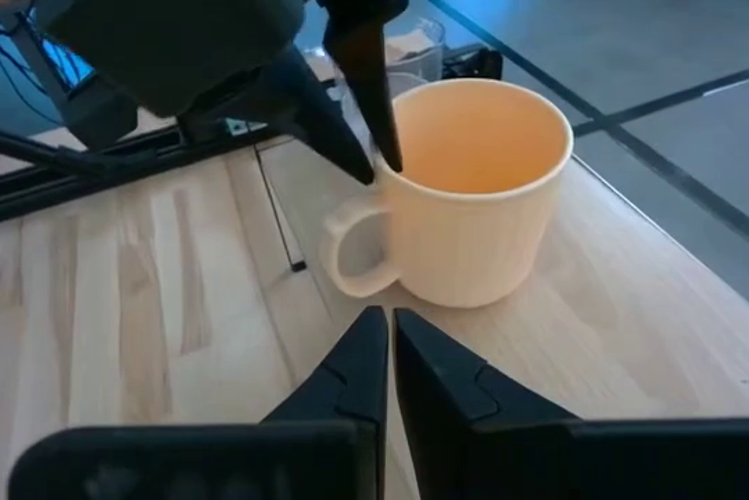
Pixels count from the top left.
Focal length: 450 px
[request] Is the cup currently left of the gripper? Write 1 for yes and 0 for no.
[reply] 0
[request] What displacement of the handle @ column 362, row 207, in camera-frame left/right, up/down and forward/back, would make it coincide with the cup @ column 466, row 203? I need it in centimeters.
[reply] right: 4.2 cm; up: 0.0 cm; back: 1.8 cm
